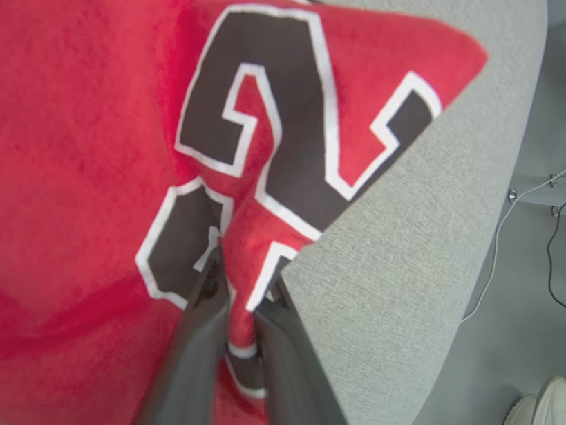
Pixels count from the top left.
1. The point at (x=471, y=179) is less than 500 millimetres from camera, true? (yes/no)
yes
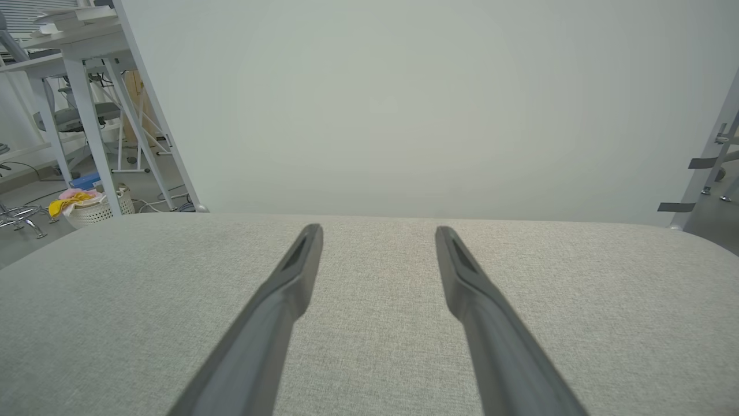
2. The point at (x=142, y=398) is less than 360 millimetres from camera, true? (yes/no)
yes
